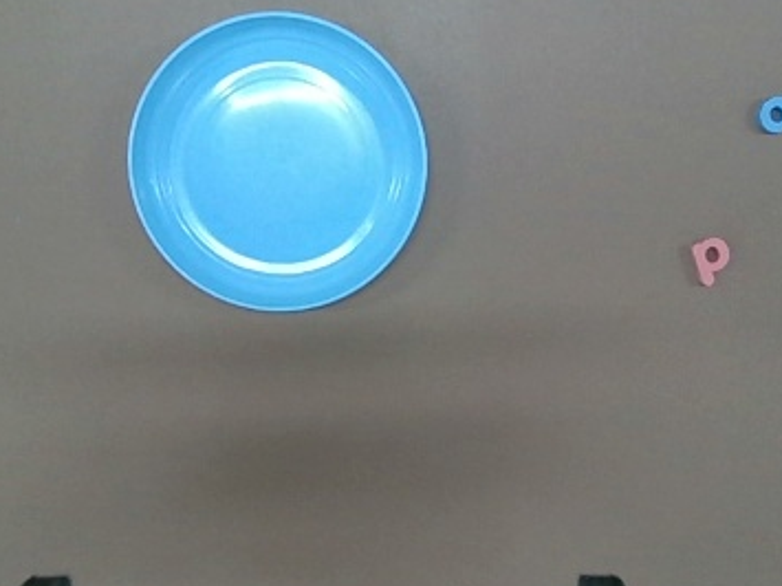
Q: need width of the blue plate at <278, 153>
(in meters) Leave out the unit.
A: 0.195
